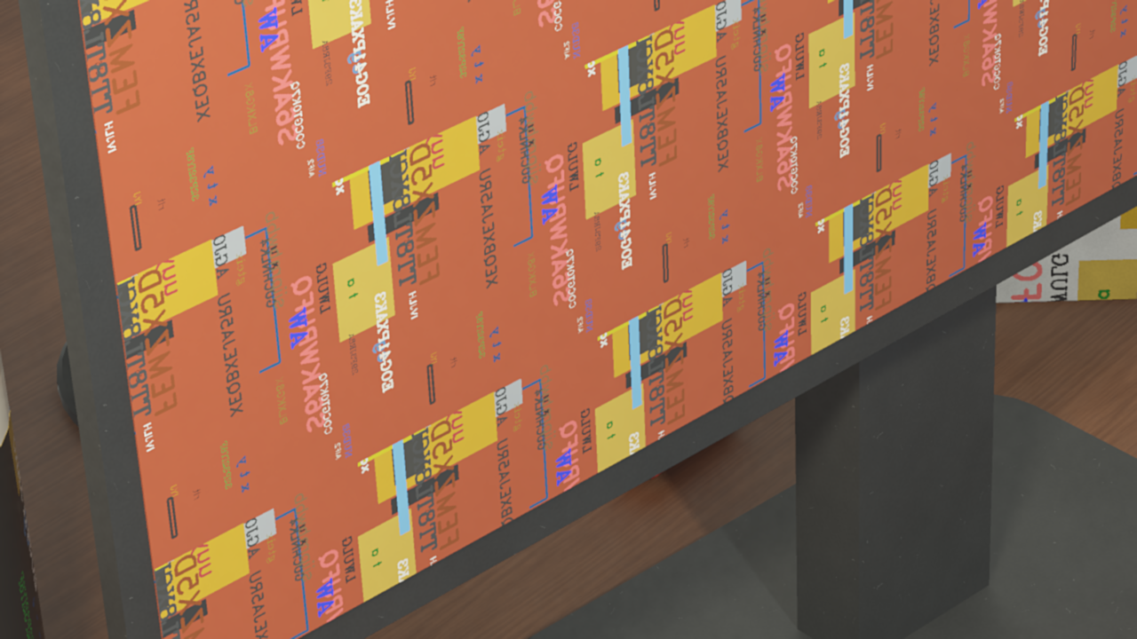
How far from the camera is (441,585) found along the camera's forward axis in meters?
0.869

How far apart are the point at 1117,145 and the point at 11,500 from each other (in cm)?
32.4

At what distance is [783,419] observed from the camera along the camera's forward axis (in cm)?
114.8

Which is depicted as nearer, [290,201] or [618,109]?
[290,201]

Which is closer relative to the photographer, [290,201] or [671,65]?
[290,201]

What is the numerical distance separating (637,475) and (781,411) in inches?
9.99

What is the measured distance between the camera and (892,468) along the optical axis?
996mm

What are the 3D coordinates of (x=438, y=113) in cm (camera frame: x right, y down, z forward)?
(-2.9, -4.7, 80.4)

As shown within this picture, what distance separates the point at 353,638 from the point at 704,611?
8.44 inches

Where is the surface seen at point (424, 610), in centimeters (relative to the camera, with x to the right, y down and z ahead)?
(-4.3, 8.7, 107.0)

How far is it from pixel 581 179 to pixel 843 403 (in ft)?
0.530

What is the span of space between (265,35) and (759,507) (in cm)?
37.2

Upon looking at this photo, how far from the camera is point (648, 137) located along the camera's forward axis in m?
0.857

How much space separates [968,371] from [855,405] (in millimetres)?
45

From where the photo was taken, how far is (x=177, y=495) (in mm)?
794

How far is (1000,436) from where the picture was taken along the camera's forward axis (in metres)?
1.117

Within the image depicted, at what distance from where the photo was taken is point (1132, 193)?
100.7 centimetres

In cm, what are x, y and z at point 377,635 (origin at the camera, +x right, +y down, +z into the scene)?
(-5.7, 9.4, 106.1)

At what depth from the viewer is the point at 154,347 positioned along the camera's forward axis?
77.2 cm

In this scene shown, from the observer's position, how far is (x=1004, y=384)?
1.160m
